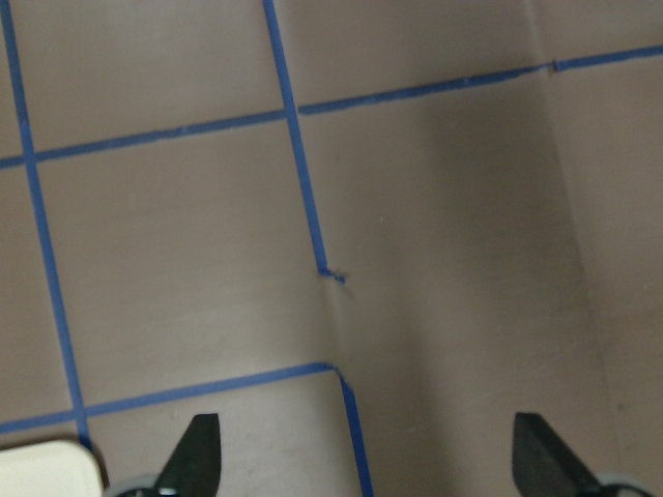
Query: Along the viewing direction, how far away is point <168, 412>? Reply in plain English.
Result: Looking through the camera, point <168, 412> is about 0.466 m away.
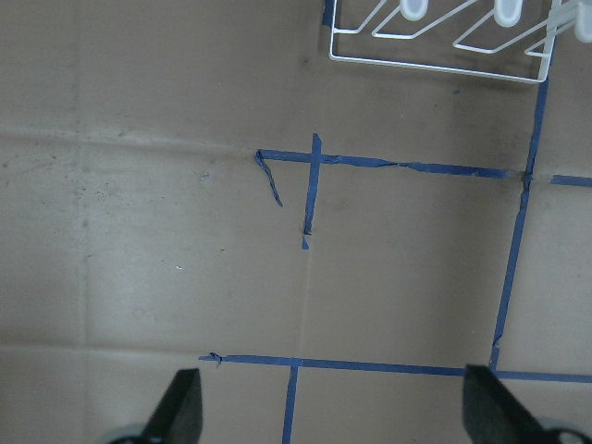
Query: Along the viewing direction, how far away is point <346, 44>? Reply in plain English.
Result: Looking through the camera, point <346, 44> is about 0.442 m away.
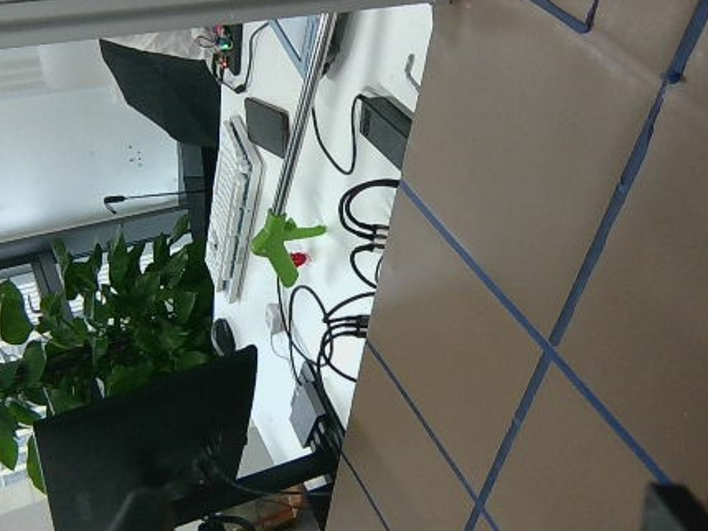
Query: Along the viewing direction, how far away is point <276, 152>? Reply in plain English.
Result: Looking through the camera, point <276, 152> is about 1.197 m away.
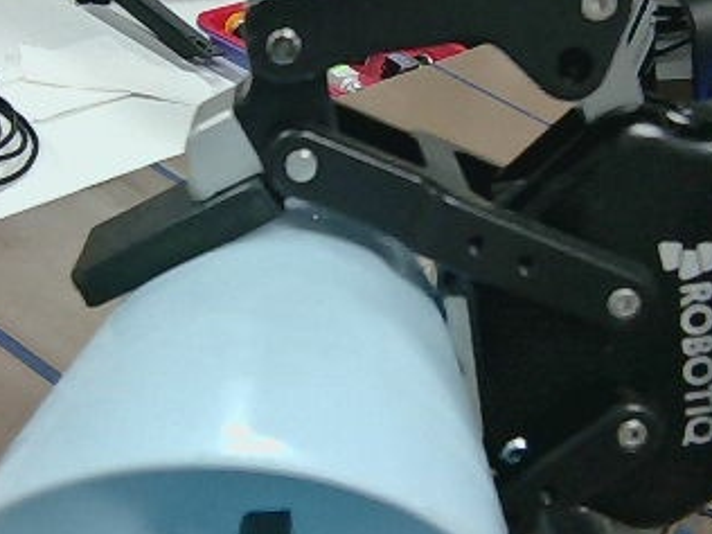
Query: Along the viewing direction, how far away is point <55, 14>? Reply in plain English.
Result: Looking through the camera, point <55, 14> is about 1.191 m away.
